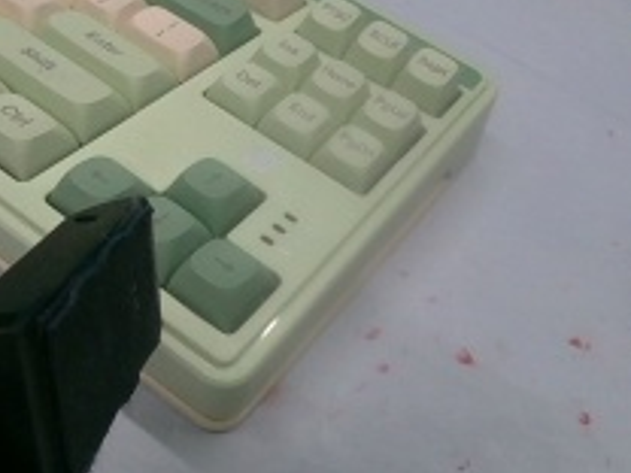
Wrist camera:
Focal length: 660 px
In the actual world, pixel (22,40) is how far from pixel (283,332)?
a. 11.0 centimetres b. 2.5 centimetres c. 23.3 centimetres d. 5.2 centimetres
a
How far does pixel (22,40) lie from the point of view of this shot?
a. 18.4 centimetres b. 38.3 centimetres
a
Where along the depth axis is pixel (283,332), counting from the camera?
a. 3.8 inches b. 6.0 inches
b
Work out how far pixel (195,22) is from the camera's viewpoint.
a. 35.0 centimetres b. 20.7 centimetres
b
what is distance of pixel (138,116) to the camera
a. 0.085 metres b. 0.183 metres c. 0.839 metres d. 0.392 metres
b
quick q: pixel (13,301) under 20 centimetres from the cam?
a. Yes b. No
a
